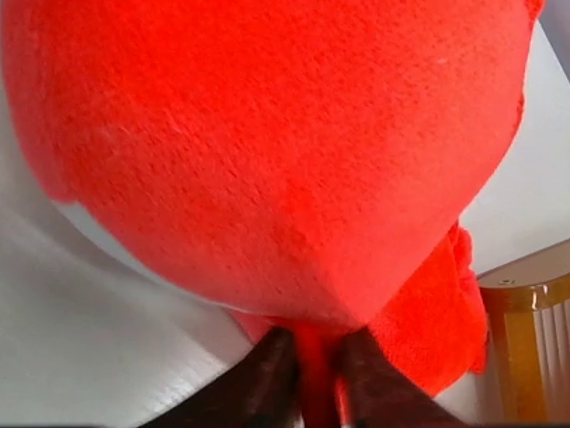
Depth of pixel <355, 389> from the viewer (inches)? Answer: 3.5 inches
Quick one: depth of pixel <215, 365> (inches)? Answer: 7.1 inches
2 inches: is pixel <330, 286> farther than that from the camera? (Y/N) Answer: Y
pixel <520, 192> vs pixel <129, 177>, which is further away Answer: Pixel <520, 192>
closer one? pixel <243, 382> / pixel <362, 340> Answer: Pixel <243, 382>
Report the point-to-point distance between pixel <243, 382> and pixel <355, 389>. In inches, please. Answer: 0.8 inches
